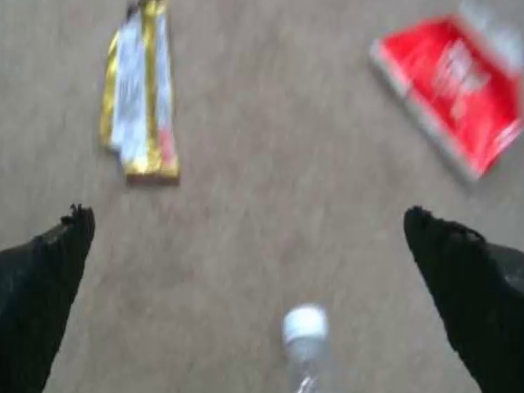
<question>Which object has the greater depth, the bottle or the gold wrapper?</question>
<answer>The gold wrapper is the farther one.</answer>
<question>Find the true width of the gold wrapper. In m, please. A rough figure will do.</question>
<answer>About 0.07 meters.</answer>
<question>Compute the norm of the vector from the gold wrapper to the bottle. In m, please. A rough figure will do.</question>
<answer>They're about 0.27 meters apart.</answer>
